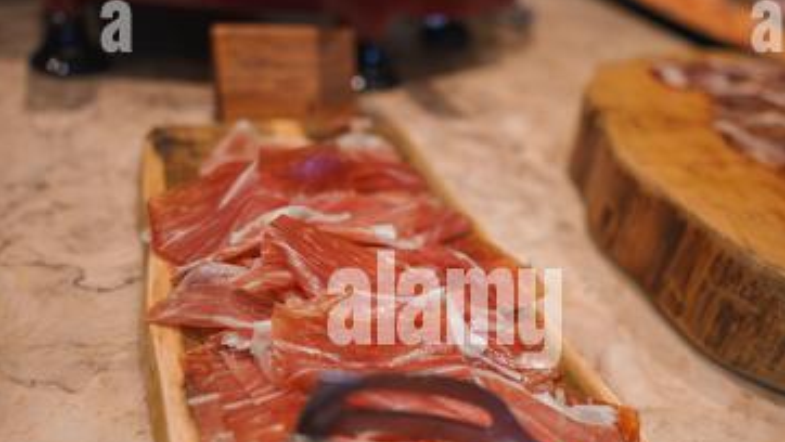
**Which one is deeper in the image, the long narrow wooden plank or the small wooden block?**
That's the small wooden block.

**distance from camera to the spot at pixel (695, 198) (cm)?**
Looks like 46.1 centimetres.

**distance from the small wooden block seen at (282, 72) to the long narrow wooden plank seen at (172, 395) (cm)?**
Looks like 26.1 centimetres.

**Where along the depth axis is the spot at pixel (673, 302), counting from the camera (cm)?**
Looks like 47.1 centimetres.

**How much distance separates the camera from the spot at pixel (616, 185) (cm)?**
Looks like 50.5 centimetres.

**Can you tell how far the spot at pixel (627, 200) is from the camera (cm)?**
Close to 49.4 centimetres.

